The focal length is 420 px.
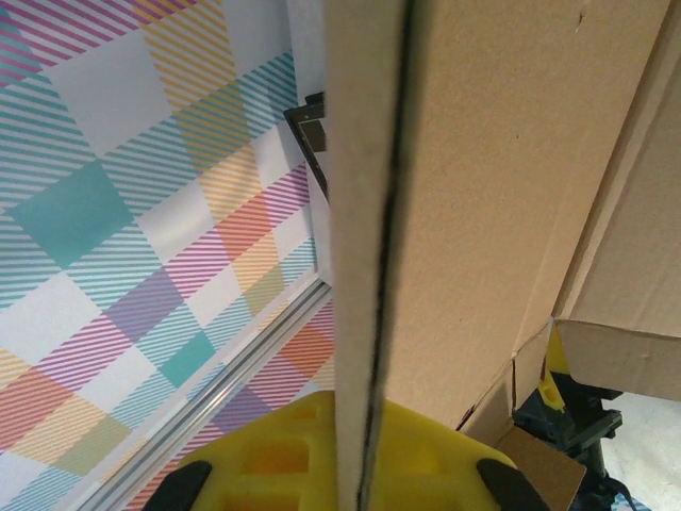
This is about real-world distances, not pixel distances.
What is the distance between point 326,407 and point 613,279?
251 mm

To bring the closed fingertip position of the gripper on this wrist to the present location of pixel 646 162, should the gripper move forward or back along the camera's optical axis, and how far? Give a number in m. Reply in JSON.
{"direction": "forward", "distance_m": 0.124}

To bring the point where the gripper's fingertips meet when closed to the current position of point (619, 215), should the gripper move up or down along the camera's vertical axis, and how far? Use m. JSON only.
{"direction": "up", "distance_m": 0.059}

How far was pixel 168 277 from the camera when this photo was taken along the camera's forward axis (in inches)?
21.67

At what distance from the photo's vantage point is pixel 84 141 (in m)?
0.373

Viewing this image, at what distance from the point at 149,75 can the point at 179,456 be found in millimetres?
626

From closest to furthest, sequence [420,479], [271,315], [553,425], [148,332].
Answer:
[420,479] < [553,425] < [148,332] < [271,315]

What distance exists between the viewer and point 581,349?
297 millimetres

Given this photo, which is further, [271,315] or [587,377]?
[271,315]

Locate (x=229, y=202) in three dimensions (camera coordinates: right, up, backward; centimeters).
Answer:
(-14.4, 7.3, -56.6)

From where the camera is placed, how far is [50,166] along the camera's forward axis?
0.362m

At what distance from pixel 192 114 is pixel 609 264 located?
0.407 metres

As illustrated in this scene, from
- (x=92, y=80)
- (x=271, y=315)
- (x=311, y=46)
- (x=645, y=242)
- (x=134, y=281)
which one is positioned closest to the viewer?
(x=645, y=242)

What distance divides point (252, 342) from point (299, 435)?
781mm

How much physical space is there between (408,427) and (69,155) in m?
0.407

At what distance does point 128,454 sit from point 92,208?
1.555 feet

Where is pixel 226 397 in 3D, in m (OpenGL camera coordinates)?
(-0.205, -0.264, -0.782)

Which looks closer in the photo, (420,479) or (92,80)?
(420,479)

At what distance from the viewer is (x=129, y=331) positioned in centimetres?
54.5

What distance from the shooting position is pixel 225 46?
0.433 metres

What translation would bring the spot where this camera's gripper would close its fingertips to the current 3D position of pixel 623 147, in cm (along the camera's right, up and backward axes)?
(15.0, 9.3, -12.5)

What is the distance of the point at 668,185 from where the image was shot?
0.713 ft

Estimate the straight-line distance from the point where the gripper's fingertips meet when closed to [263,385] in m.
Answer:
0.751

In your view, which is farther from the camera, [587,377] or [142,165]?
[142,165]

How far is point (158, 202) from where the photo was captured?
474mm

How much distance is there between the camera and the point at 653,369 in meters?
0.276

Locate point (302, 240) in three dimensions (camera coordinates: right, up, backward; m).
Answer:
(-0.060, 0.031, -0.767)
